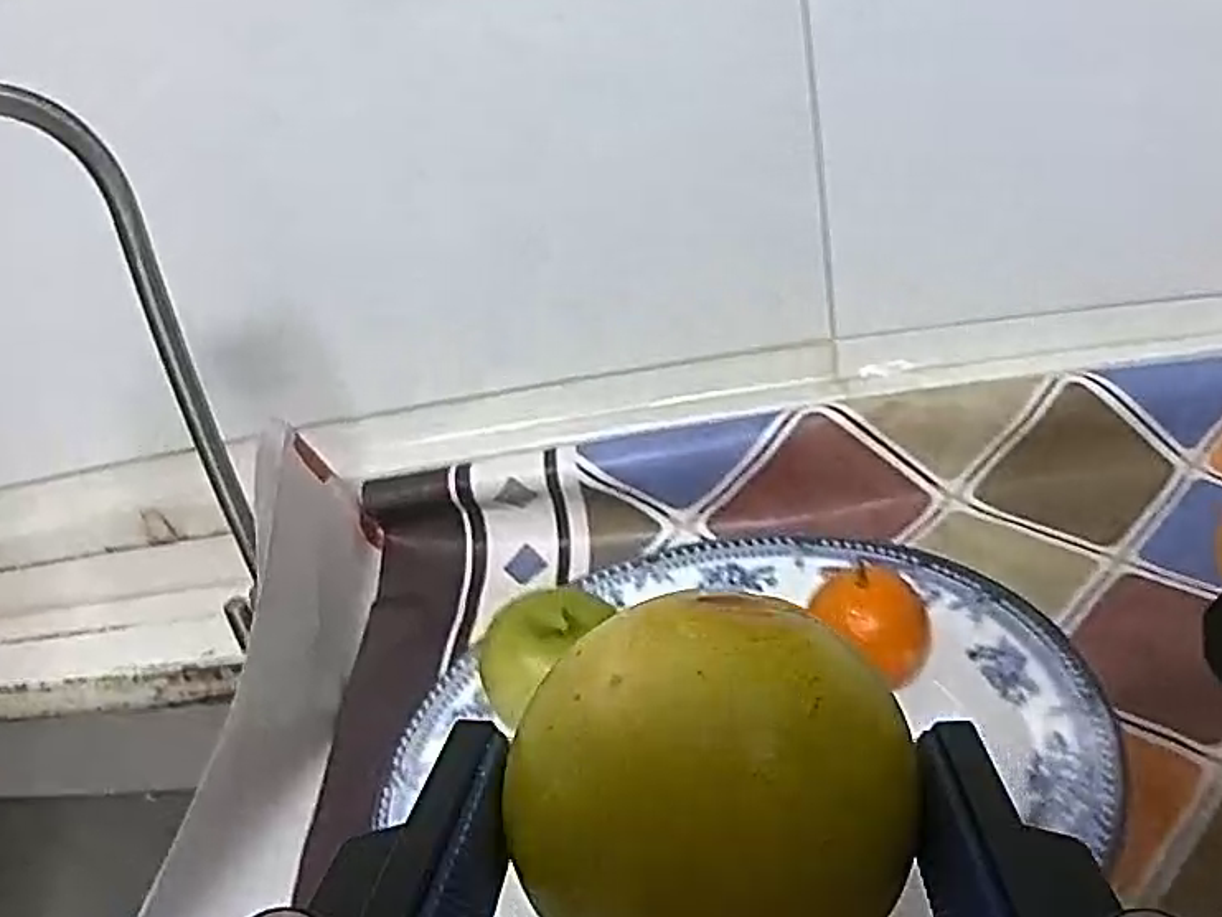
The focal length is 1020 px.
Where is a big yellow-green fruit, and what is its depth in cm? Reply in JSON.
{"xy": [708, 782], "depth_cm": 9.3}
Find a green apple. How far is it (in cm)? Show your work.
Location: (535, 627)
Opposite edges: (485, 692), (579, 588)
Span in the image = sqrt((579 - 485)^2 + (692 - 588)^2) = 140 px
Real span: about 4.4 cm
Distance = focal length * real span / span in the image = 1020 * 4.4 / 140 = 32.1 cm
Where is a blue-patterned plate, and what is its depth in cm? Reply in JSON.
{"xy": [1001, 672], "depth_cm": 30.8}
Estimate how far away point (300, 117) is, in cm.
33.8
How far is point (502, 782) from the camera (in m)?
0.110
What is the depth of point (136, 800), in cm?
33.4
